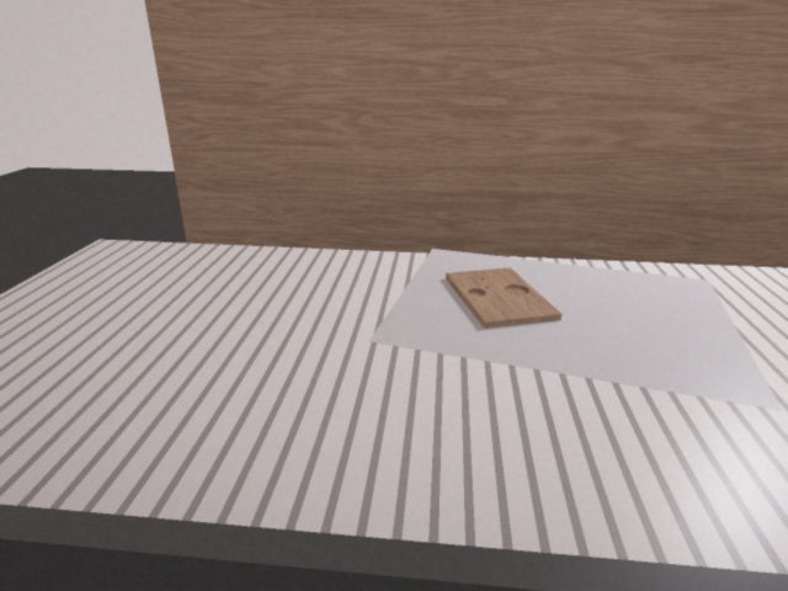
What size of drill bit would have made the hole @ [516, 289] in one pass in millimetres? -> 37
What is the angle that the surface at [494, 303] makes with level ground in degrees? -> 0
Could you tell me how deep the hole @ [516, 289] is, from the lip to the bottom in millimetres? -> 5
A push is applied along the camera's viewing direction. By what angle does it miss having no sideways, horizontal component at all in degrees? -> 64
